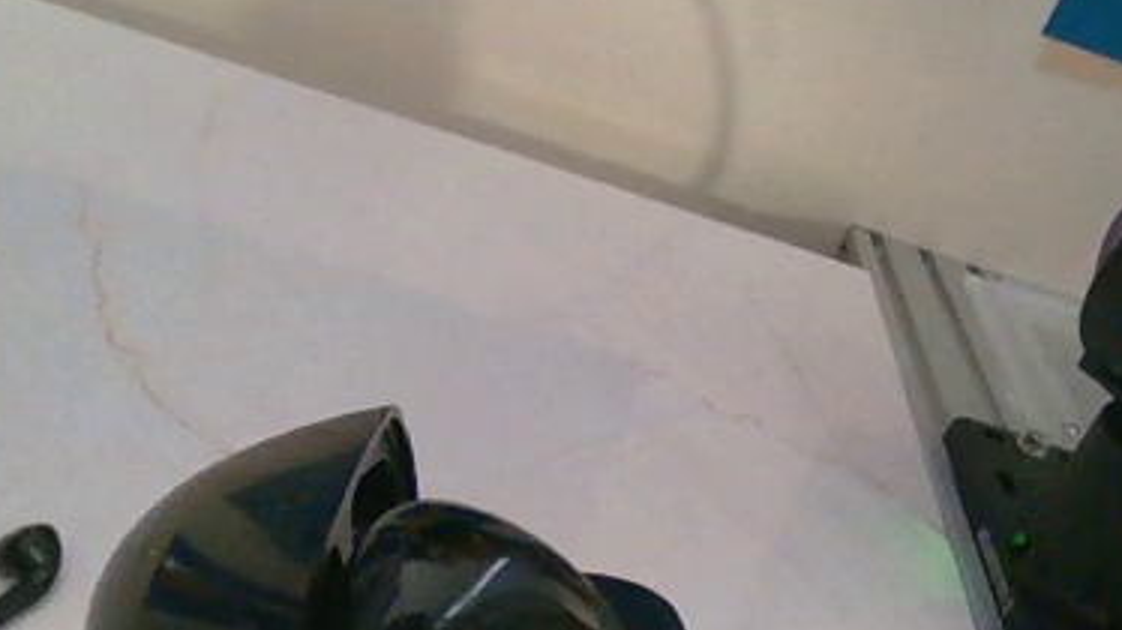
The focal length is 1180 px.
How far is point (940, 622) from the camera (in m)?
0.375
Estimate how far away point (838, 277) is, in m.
0.586
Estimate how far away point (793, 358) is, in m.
0.498
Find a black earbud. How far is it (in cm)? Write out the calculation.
Location: (25, 553)
Edges: (1, 627), (37, 525)
Size in pixels = √((37 − 1)² + (627 − 525)²) = 108 px
Physical size ≈ 2.6 cm
Distance from the camera = focal length × physical size ÷ size in pixels = 1180 × 2.6 ÷ 108 = 28.4 cm
